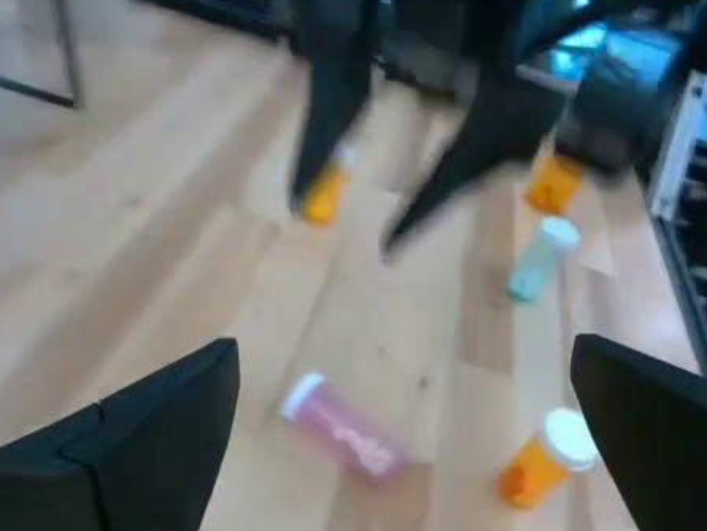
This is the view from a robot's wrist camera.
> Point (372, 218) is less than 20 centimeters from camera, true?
No
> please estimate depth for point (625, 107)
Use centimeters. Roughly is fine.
18 centimeters
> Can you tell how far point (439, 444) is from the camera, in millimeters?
277 millimeters
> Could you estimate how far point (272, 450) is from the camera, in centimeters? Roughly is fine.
25 centimeters
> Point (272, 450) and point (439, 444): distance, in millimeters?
90 millimeters
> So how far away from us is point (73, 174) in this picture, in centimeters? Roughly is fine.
37 centimeters
